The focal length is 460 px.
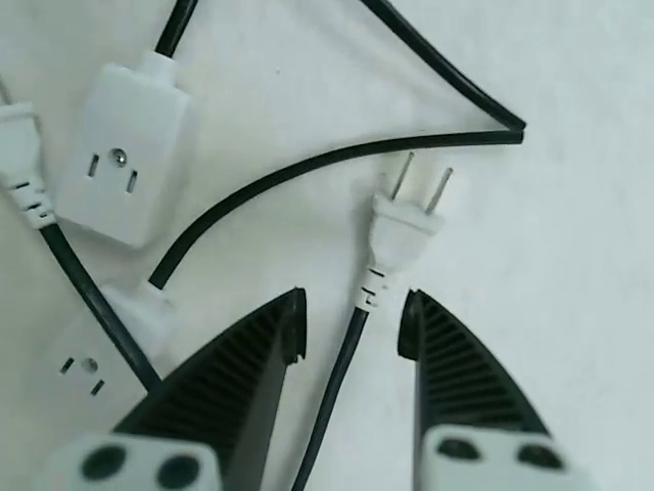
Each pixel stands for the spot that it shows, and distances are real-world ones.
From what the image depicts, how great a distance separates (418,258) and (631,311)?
0.076m

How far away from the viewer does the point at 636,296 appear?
159mm

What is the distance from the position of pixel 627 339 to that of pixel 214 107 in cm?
16.1

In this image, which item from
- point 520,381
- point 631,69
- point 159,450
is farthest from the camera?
point 520,381

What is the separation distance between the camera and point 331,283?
159 mm

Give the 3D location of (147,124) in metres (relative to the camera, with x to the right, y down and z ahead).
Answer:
(-0.056, -0.036, 0.138)

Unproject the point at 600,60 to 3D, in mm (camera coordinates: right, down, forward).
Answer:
(82, -57, 143)

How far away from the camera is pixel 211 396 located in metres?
0.091

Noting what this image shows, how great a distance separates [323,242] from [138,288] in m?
0.066

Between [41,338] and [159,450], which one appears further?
[41,338]

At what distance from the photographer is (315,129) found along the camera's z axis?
5.87 inches

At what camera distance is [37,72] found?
0.146 metres

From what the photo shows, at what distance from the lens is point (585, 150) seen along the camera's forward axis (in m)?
0.149

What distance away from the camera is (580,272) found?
0.518 feet

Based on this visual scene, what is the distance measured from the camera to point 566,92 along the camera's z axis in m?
0.145

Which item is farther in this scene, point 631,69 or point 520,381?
point 520,381

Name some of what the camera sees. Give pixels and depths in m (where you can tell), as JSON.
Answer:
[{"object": "white desk", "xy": [571, 308], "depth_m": 0.160}, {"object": "thin black cord", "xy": [329, 393]}, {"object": "white rectangular outlet socket", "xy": [128, 154], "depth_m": 0.140}, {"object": "curved black lead", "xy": [307, 163], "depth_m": 0.151}, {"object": "white two-prong plug", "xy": [408, 226], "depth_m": 0.155}]

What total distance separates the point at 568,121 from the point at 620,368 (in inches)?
3.49
